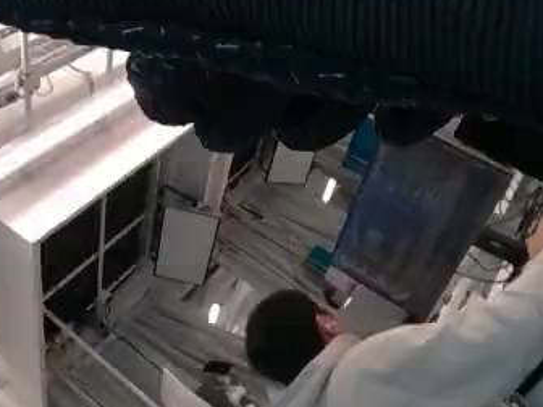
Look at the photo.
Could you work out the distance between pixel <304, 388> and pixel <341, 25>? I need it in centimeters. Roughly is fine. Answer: 107 cm
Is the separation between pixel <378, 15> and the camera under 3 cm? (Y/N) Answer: N
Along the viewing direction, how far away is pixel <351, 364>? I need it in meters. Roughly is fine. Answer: 1.05 m
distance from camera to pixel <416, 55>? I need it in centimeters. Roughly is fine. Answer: 6 cm
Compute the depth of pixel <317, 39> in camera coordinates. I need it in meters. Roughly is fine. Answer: 0.07 m
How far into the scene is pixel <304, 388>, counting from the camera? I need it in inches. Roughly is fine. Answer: 43 in
